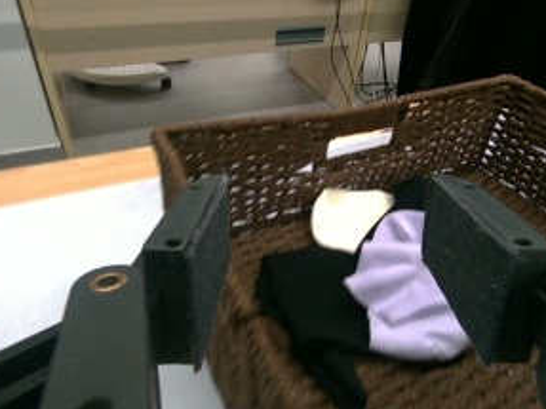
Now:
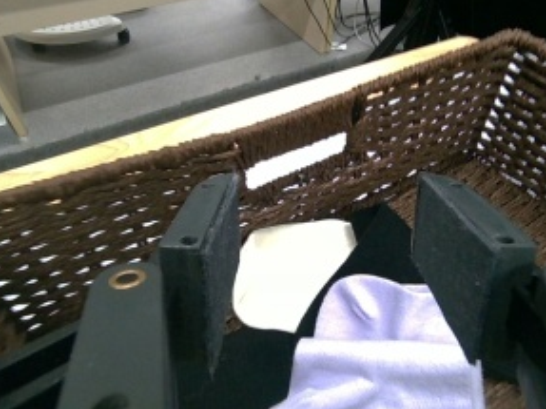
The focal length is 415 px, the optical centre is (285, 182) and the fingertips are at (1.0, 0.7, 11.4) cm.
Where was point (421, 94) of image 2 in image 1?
[444, 109]
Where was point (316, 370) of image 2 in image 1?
[375, 258]
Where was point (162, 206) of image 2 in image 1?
[275, 156]
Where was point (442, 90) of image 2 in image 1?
[458, 110]
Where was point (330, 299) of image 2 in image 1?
[382, 225]
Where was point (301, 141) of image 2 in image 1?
[365, 127]
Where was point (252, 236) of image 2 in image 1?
[325, 192]
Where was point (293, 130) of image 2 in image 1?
[362, 118]
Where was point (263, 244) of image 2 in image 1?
[332, 198]
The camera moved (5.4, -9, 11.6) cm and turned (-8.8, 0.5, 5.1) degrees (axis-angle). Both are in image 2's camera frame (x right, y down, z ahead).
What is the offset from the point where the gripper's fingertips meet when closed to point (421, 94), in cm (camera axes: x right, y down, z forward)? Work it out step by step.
Same point in image 1: (444, 109)
Lens distortion: small
Corrected for the turn = (444, 109) rotated by (8.8, -0.5, -5.1) degrees = (436, 27)
Disparity in y = 27 − 94 = -67 px
Pixels from centre = 27 − 182 = -155 px
Depth = (focal length × move down − pixels from centre × move ahead) ÷ disparity = (415 × (-9) − (-155) × 11.6) ÷ (-67) = (-3735 − (-1798)) ÷ (-67) = -1937 ÷ (-67) = 28.9 cm
Right of the camera = (x − centre x) × depth ÷ focal length = (421 − 285) × 28.9 ÷ 415 = 9.5 cm
Down from the camera = (y − centre y) × depth ÷ focal length = (94 − 182) × 28.9 ÷ 415 = -6.1 cm
Offset = (right, down, depth) − fingertips = (9.5, -6.1, 28.9) − (1.0, 0.7, 11.4) = (8.5, -6.8, 17.5) cm
Would closing now pinch that exact spot? no
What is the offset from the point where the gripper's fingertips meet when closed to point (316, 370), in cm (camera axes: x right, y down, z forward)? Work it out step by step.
Same point in image 1: (375, 258)
Lens distortion: small
Corrected for the turn = (375, 258) rotated by (8.8, -0.5, -5.1) degrees = (373, 185)
Disparity in y = 185 − 370 = -185 px
Pixels from centre = 185 − 182 = 3 px
Depth = (focal length × move down − pixels from centre × move ahead) ÷ disparity = (415 × (-9) − 3 × 11.6) ÷ (-185) = (-3735 − 34.8) ÷ (-185) = -3769.8 ÷ (-185) = 20.4 cm
Right of the camera = (x − centre x) × depth ÷ focal length = (316 − 285) × 20.4 ÷ 415 = 1.5 cm
Down from the camera = (y − centre y) × depth ÷ focal length = (370 − 182) × 20.4 ÷ 415 = 9.2 cm
Offset = (right, down, depth) − fingertips = (1.5, 9.2, 20.4) − (1.0, 0.7, 11.4) = (0.5, 8.5, 9.0) cm
Would closing now pinch that exact spot? no
